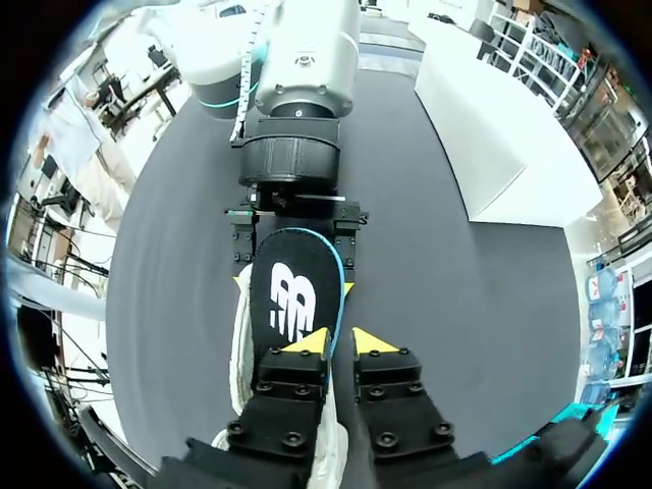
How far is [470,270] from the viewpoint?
0.25 m

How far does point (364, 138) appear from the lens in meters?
0.32

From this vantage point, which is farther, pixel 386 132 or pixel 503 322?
pixel 386 132

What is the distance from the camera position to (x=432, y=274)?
248 millimetres

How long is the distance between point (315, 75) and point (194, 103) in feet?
1.91

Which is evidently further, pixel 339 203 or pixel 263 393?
pixel 339 203

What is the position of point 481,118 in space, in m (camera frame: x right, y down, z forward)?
(0.184, -0.174, 0.197)

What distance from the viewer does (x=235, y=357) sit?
135mm

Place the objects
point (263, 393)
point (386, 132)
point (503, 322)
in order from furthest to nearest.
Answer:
1. point (386, 132)
2. point (503, 322)
3. point (263, 393)

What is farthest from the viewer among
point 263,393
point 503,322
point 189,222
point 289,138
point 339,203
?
point 189,222

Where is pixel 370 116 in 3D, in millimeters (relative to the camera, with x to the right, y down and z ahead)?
(55, -253, 345)

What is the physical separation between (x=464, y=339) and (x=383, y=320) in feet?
0.36

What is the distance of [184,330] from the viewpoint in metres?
0.22

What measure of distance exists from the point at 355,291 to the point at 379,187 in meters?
0.15

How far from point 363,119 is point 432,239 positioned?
0.25m

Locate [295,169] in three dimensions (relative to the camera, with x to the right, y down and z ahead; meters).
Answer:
(-0.025, -0.044, 0.108)

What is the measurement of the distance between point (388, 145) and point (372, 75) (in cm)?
29.3

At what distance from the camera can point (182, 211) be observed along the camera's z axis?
0.911 feet

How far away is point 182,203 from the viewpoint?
0.28 meters

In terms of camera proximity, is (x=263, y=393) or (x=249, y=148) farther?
(x=249, y=148)

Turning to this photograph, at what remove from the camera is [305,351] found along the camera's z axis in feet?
0.28

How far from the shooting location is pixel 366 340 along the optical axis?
0.332ft

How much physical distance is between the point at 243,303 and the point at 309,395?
4.29 inches
